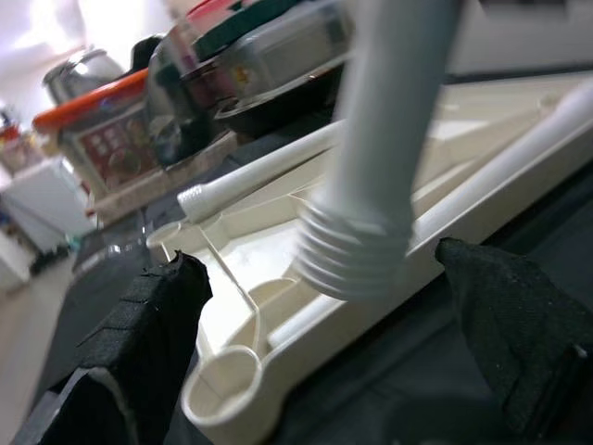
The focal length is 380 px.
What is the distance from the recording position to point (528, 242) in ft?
0.913

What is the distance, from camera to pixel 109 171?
3.653 feet

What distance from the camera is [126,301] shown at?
0.073 m

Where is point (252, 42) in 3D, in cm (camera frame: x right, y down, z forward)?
(-10.9, -41.2, 85.8)

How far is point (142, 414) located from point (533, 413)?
70 millimetres

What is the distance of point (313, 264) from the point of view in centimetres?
12.4

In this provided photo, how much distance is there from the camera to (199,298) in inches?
3.85

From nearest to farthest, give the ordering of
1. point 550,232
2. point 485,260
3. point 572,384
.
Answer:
point 572,384 < point 485,260 < point 550,232

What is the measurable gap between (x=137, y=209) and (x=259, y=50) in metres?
0.462

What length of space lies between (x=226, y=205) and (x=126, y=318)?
1.492 feet

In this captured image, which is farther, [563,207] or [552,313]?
[563,207]

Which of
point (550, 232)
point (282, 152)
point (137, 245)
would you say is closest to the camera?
point (550, 232)

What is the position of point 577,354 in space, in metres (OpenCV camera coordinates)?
(0.045, 0.021, 0.061)

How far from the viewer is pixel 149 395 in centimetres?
7.0

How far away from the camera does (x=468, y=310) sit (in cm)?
9.0

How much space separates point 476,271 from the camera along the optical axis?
0.088 meters

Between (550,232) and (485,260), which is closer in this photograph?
(485,260)

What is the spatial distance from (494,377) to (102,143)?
47.69 inches

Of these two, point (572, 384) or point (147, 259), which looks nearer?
point (572, 384)

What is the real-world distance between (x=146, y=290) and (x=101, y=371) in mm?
21

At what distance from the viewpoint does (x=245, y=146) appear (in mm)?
912

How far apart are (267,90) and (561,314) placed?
0.930 metres

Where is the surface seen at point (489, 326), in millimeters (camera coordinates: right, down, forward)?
(41, 22, 81)
